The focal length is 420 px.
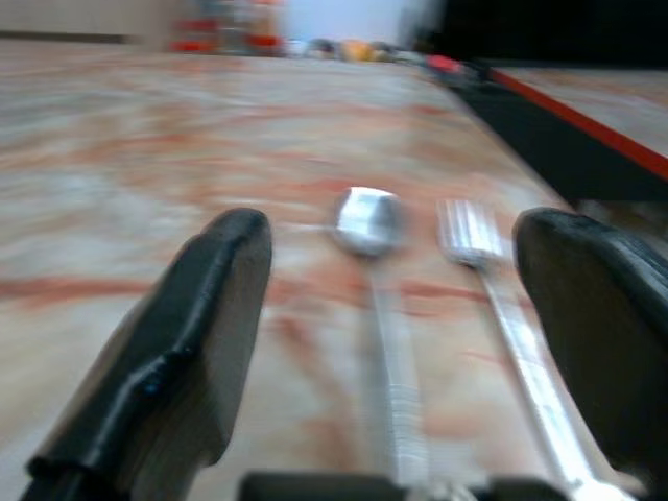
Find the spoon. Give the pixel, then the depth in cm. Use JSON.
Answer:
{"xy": [367, 221], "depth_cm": 24.1}

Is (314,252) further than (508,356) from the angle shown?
Yes

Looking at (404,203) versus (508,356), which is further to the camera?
(404,203)

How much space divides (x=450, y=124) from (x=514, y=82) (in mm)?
387

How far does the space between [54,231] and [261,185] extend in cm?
13.4

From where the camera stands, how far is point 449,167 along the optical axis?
362 mm

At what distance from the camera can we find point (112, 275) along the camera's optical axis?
0.704 ft

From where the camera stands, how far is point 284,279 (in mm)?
216

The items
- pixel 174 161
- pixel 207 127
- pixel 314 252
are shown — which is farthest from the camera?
pixel 207 127

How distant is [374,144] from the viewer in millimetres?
406

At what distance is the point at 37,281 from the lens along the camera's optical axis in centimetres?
20.9

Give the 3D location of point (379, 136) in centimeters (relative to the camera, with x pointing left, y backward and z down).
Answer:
(-4.6, -43.0, -11.3)

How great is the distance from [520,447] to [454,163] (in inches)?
10.83

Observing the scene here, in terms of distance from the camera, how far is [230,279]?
0.07 m

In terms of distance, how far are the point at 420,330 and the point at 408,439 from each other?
5.5cm

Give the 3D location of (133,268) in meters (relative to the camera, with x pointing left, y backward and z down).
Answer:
(0.105, -0.219, 0.011)

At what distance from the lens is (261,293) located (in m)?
0.10

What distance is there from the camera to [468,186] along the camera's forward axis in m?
0.33
